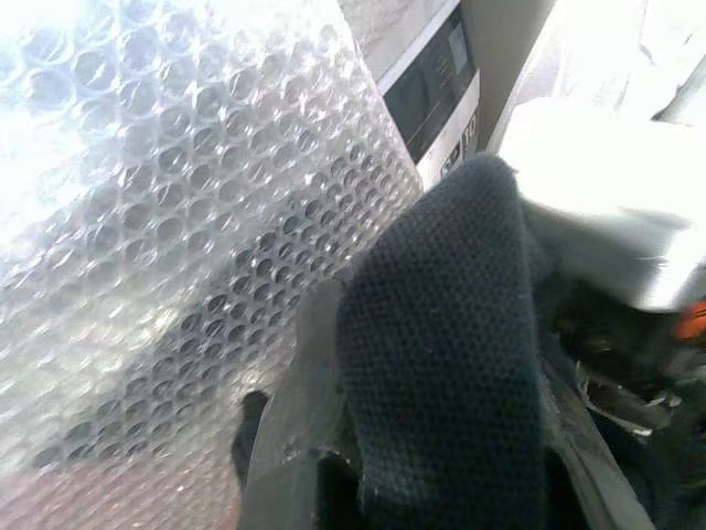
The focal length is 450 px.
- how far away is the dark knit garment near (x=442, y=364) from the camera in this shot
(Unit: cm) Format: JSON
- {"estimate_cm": 5.5}
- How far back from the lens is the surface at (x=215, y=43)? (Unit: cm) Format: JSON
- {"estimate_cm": 10.5}
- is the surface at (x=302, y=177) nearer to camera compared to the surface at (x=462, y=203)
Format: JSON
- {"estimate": false}
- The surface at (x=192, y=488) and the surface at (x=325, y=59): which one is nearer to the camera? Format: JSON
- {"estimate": "surface at (x=325, y=59)"}
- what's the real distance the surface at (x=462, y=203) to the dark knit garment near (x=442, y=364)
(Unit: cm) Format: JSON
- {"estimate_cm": 2.2}
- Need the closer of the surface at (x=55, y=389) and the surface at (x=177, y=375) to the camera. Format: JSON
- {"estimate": "surface at (x=55, y=389)"}
